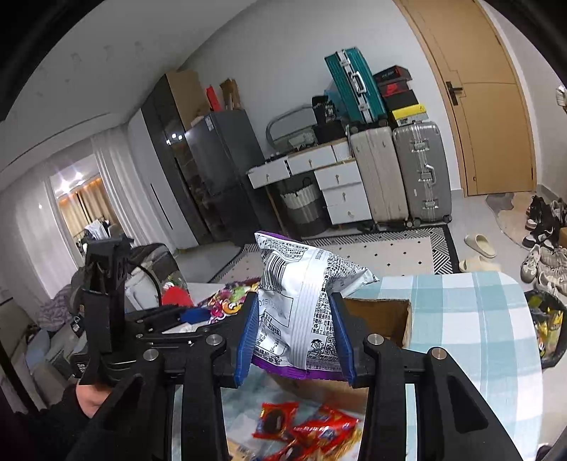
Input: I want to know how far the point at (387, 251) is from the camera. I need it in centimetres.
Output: 146.7 cm.
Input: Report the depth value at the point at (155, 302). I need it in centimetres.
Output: 93.0 cm.
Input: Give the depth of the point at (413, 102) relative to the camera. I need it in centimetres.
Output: 119.1 cm.
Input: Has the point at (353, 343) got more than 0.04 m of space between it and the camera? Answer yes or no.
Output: Yes.
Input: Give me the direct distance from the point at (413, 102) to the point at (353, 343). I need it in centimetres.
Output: 181.0 cm.
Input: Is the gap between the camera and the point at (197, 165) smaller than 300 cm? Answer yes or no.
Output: Yes.
